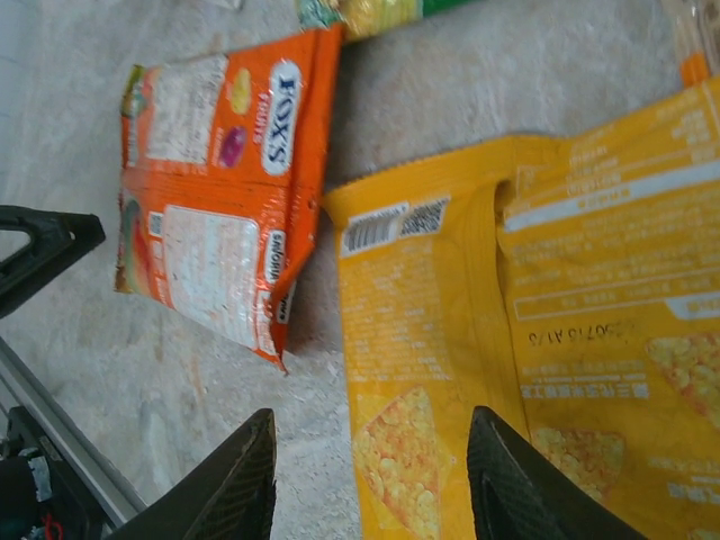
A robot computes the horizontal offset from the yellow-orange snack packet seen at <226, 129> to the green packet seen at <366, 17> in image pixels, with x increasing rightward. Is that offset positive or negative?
Positive.
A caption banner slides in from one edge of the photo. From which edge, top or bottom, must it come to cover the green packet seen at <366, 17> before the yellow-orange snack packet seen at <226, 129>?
Top.
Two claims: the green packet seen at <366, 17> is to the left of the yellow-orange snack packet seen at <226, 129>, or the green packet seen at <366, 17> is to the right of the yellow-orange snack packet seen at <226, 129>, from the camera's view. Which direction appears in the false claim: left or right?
Left.
